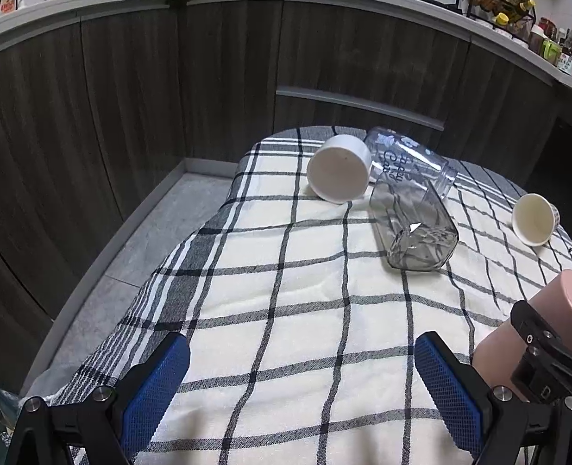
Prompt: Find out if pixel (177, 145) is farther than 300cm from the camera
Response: No

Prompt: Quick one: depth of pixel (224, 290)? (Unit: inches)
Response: 9.0

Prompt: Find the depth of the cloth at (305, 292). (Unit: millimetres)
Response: 231

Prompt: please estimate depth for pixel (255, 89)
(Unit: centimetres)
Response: 93.2

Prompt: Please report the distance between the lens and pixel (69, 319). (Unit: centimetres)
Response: 62.7

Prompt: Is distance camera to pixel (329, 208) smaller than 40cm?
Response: Yes

